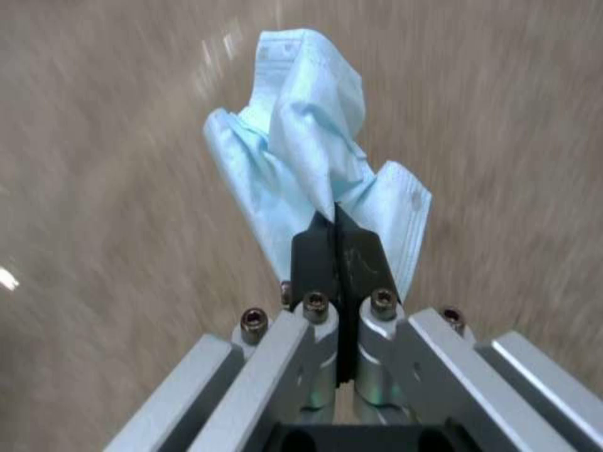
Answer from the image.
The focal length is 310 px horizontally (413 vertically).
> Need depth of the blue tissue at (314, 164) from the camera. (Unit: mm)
Its depth is about 127 millimeters.
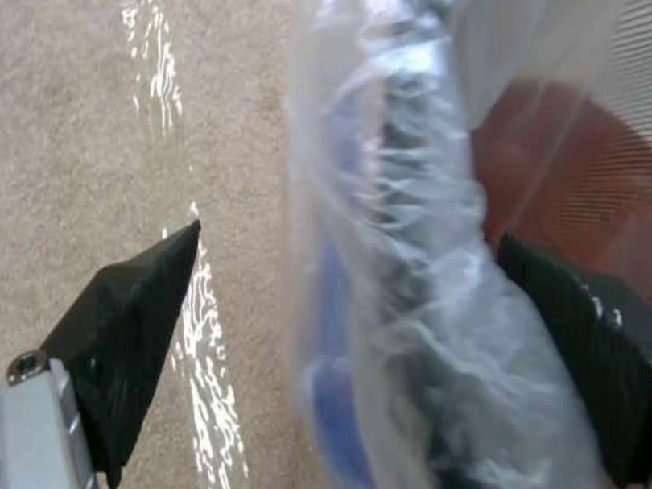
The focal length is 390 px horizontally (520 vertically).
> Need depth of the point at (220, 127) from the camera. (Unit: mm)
Its depth is about 366 millimeters.
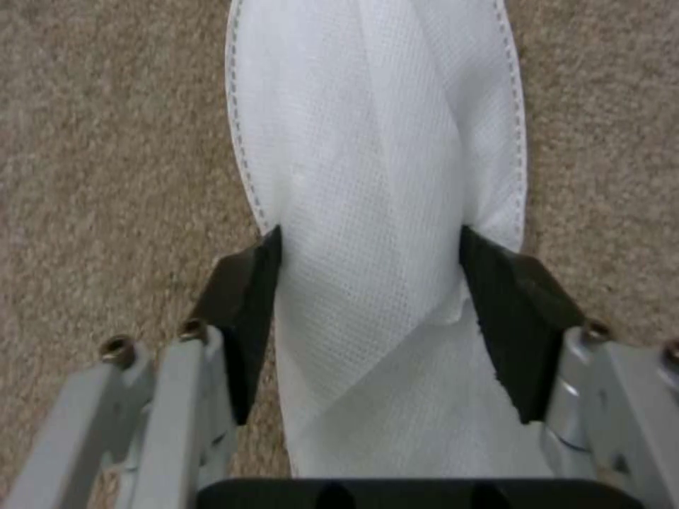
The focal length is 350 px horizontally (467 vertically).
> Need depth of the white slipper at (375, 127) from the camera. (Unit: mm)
Its depth is about 118 millimeters.
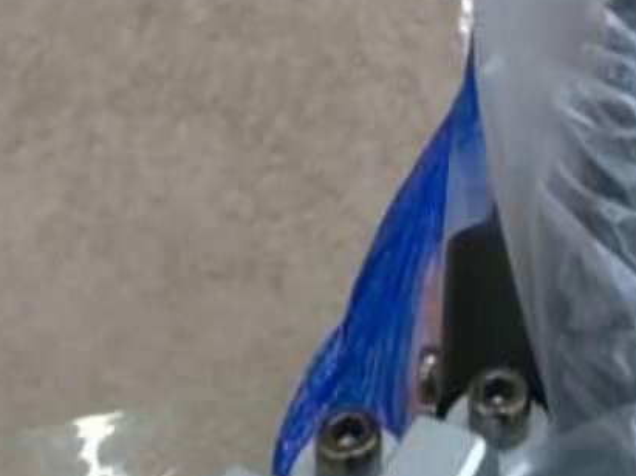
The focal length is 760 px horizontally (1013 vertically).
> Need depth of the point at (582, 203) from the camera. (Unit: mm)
Its depth is about 90 millimeters.
